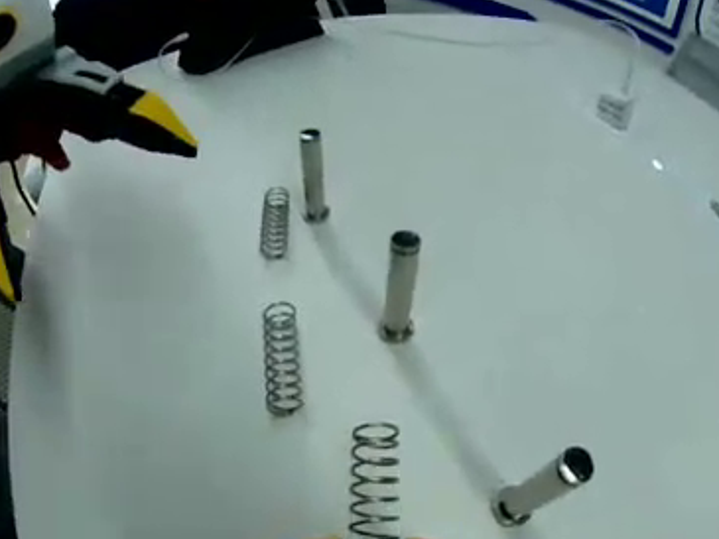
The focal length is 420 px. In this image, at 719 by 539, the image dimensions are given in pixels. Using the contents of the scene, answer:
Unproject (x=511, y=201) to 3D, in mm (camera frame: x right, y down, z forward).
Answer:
(103, -50, 273)

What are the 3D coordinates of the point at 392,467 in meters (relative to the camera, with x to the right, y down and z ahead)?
(0.013, 0.078, 0.150)

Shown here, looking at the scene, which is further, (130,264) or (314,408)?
(130,264)

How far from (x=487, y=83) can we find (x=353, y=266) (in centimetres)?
34.7

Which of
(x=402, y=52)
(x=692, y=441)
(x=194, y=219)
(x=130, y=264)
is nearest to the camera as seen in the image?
(x=692, y=441)

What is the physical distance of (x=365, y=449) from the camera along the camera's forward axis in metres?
0.16

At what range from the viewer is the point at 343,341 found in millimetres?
193

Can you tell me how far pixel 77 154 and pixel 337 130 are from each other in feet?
0.91

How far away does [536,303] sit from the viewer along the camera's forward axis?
0.689 ft

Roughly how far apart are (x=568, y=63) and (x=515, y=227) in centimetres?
51.5

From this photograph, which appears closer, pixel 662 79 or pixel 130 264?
pixel 130 264

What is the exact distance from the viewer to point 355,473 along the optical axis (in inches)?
5.85

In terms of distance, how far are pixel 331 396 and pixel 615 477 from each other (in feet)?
0.44

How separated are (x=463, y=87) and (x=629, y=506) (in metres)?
0.43

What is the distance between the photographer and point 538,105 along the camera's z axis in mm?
409

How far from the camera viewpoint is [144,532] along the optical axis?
12.7cm

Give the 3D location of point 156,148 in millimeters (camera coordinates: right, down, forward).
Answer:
(-107, -69, 198)

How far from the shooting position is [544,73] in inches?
19.92

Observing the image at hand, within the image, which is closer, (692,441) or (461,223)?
(692,441)

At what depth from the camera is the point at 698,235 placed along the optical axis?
0.27 metres

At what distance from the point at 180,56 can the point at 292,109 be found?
257mm

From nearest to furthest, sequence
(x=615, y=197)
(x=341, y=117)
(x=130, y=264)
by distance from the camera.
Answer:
(x=130, y=264), (x=615, y=197), (x=341, y=117)

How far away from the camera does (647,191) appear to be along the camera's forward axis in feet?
1.00
